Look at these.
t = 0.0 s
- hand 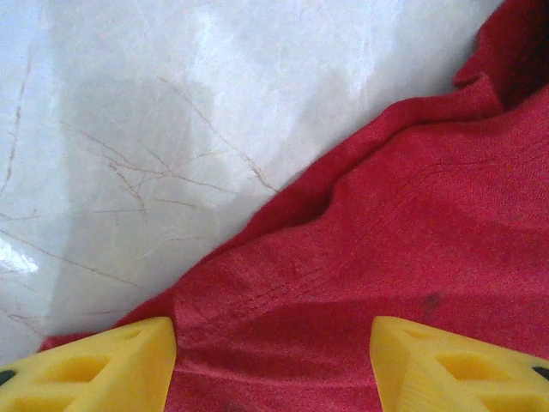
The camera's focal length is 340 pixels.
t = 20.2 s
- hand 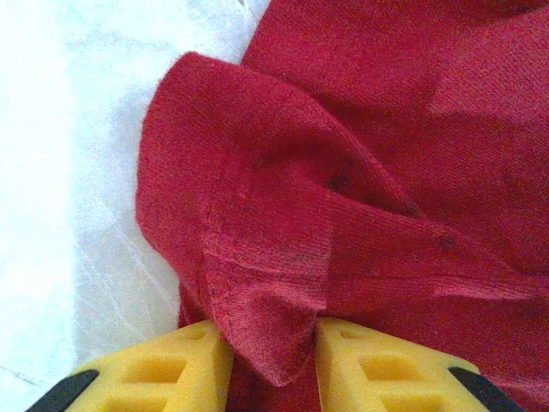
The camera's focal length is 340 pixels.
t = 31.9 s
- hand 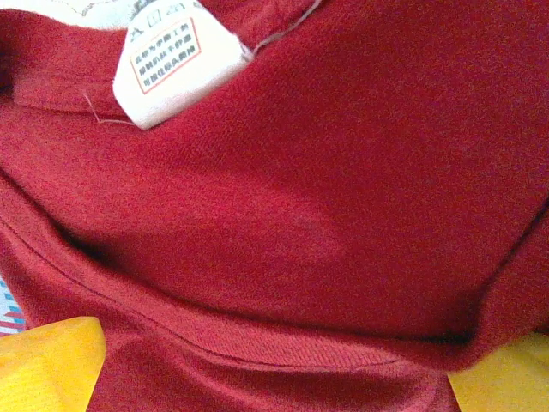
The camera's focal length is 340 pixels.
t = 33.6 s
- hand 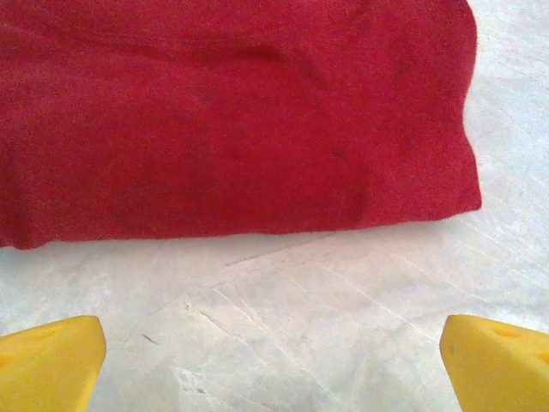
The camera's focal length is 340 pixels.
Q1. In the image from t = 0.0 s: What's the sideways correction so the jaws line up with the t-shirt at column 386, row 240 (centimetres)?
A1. right by 3.6

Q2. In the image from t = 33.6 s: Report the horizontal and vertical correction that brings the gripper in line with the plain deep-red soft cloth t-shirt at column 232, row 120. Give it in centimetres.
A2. left by 1.4; up by 4.7

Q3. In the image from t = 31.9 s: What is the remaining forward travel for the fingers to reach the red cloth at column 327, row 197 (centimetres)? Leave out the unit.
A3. 1.0

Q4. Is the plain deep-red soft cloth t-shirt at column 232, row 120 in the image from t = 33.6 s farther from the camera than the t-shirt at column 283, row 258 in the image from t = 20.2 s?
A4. Yes.

